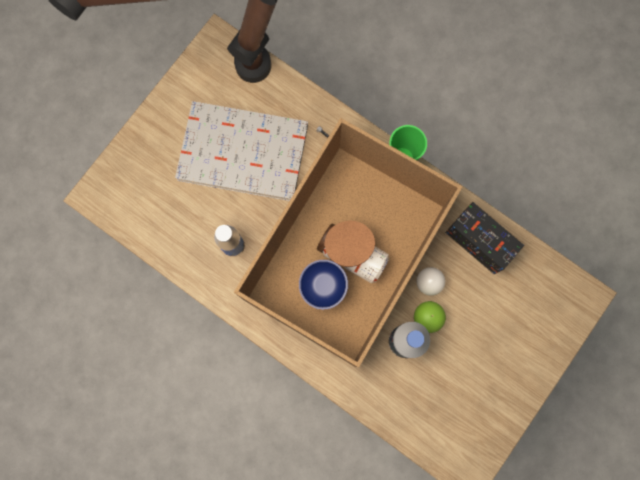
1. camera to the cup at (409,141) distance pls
Approximately 1.47 m
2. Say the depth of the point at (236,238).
Approximately 1.37 m
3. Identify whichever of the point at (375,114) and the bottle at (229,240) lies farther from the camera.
The point at (375,114)
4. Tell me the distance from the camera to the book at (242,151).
Approximately 1.49 m
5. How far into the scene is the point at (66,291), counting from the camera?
Approximately 2.23 m
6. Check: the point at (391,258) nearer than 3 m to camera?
Yes
